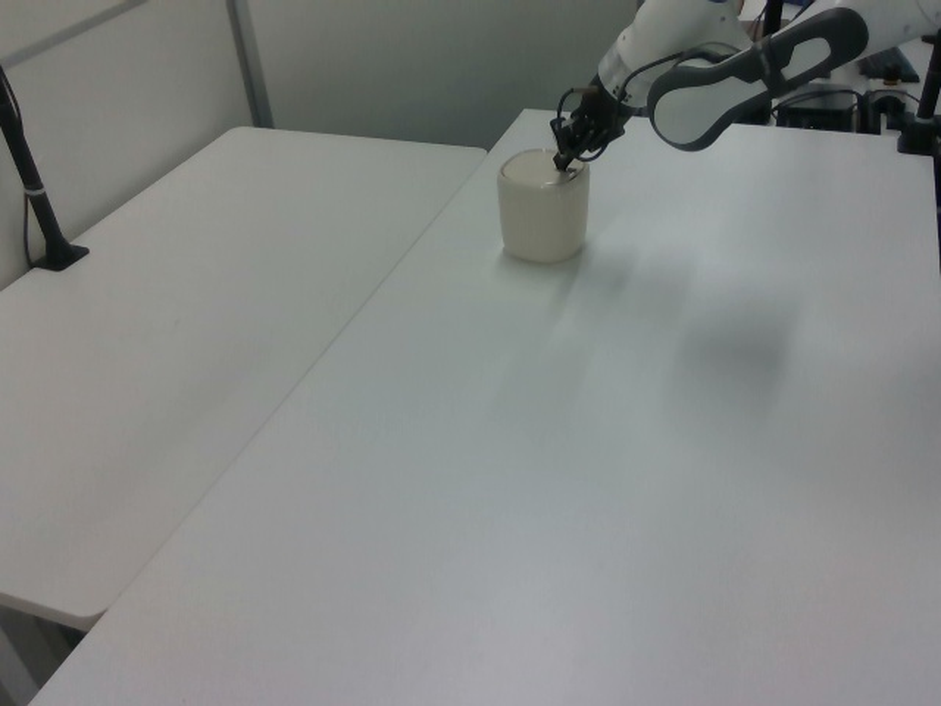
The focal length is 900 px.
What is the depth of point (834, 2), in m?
0.926
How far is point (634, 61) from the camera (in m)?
1.130
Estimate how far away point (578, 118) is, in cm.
124.3
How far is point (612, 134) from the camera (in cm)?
130.6
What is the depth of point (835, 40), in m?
0.929
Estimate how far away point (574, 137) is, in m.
1.289
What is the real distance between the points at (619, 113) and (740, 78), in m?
0.234
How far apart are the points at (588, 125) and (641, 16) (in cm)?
18.6
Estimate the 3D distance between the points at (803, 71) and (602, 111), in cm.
30.7
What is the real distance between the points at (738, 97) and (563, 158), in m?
0.361
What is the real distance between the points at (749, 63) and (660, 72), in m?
0.171
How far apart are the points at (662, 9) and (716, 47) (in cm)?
8.0
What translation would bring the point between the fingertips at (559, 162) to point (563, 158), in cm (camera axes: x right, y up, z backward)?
0.4, 0.1, 2.5
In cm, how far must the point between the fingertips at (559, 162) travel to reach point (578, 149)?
4.6
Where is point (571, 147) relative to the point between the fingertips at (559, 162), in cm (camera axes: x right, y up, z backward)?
1.2, 1.0, 5.2
